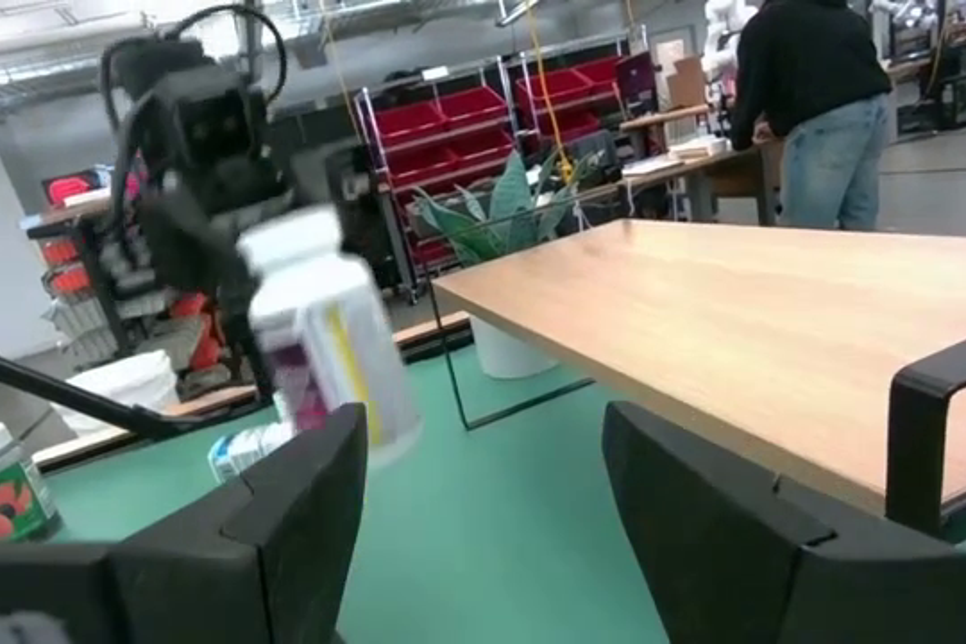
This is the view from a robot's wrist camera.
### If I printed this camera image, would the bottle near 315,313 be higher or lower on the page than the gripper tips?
higher

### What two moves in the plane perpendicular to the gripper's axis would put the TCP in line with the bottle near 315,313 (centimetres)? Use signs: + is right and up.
(-6, -4)

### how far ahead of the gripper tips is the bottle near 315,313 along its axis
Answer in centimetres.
16

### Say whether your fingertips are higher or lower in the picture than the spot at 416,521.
higher

